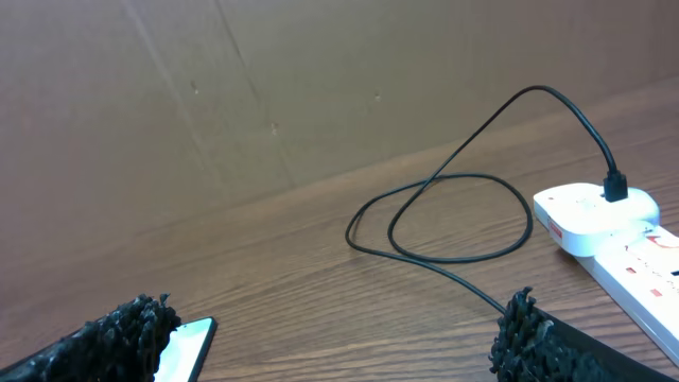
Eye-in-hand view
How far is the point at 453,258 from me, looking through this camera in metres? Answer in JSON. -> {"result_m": 0.355}
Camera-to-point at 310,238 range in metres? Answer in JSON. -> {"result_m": 0.489}
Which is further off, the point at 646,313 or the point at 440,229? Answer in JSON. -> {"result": "point at 440,229"}
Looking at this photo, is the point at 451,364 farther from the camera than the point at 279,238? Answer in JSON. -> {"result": false}
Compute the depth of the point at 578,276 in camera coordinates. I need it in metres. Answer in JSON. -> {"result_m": 0.287}
